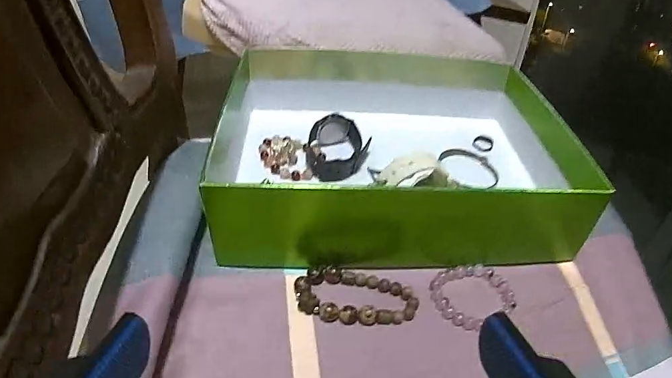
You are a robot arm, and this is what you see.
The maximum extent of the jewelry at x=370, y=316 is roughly 7.7 centimeters.
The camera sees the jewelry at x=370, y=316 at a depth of 23.7 centimeters.
